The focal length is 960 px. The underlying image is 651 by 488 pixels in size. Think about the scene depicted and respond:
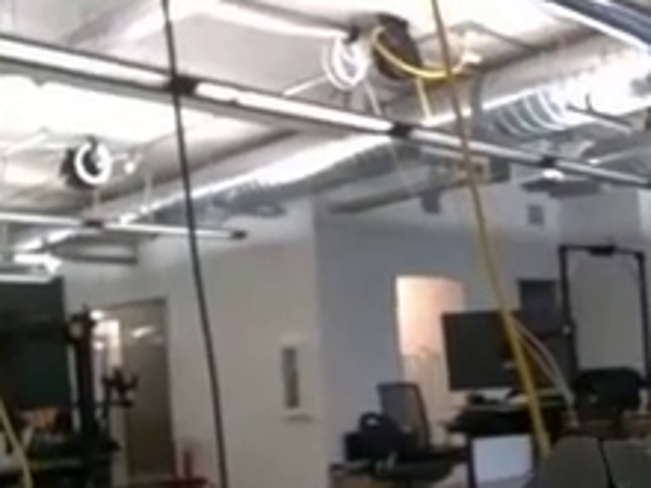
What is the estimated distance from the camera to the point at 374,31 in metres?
4.386

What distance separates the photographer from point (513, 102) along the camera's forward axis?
4.886 m

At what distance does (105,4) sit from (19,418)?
2.193 m

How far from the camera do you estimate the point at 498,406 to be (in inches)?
180.59

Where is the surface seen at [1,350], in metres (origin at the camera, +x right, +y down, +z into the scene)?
(-0.825, 0.285, 2.670)

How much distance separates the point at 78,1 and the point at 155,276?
2.147 m

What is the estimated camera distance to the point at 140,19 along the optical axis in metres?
4.253

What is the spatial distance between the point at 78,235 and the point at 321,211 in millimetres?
1427

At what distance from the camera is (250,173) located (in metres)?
5.897

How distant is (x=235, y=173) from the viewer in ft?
19.466

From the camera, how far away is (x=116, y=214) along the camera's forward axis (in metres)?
5.886

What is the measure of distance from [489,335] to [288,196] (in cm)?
192.5

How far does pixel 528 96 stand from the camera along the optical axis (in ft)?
15.799

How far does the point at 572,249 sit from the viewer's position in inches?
202.06

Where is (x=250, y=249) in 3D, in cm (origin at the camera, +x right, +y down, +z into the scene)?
(-44.5, 4.8, 624.9)

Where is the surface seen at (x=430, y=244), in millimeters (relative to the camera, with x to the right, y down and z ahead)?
(672, 2, 6035)
